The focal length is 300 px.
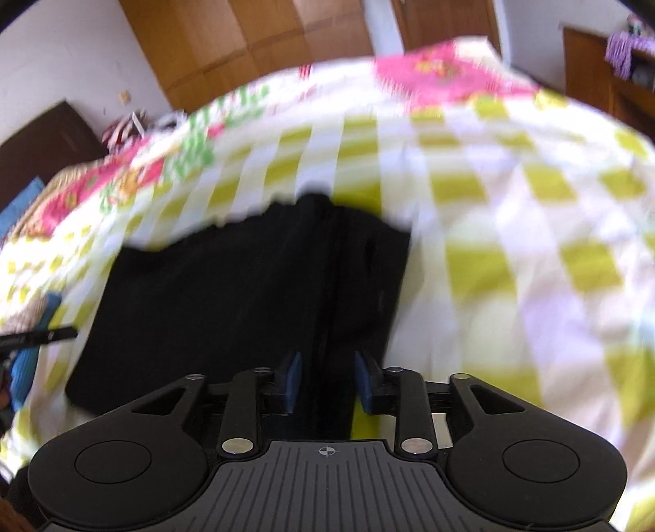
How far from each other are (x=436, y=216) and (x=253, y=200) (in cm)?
24.6

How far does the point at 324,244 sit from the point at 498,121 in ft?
1.148

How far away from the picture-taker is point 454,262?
0.714 feet

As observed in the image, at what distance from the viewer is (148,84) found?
167.9 cm

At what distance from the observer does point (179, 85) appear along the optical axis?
1796 millimetres

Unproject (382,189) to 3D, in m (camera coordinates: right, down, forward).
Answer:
(0.055, -0.096, 0.299)

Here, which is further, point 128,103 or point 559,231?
point 128,103

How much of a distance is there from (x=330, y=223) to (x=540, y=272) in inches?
7.04

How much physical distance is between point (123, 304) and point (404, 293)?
0.983 feet

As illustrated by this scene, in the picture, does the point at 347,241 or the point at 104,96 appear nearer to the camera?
the point at 347,241

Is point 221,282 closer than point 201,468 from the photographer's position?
No

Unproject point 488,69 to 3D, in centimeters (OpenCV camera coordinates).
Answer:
(42.4, -57.0, 58.5)

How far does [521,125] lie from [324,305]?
1.307 ft

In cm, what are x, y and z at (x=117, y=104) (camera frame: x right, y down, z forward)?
(-142.4, -120.8, 142.4)

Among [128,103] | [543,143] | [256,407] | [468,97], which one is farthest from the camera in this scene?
[128,103]

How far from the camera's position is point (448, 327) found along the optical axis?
0.187 m

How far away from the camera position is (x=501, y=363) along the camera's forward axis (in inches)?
6.35

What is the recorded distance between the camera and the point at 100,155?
1222 mm

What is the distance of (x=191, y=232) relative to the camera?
1.256 ft

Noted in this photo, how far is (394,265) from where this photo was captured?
22.0cm

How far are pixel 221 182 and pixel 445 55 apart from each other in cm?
80.1

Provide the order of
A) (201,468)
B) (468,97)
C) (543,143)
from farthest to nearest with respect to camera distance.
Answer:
(468,97) → (543,143) → (201,468)

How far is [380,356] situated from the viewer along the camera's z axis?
175 mm
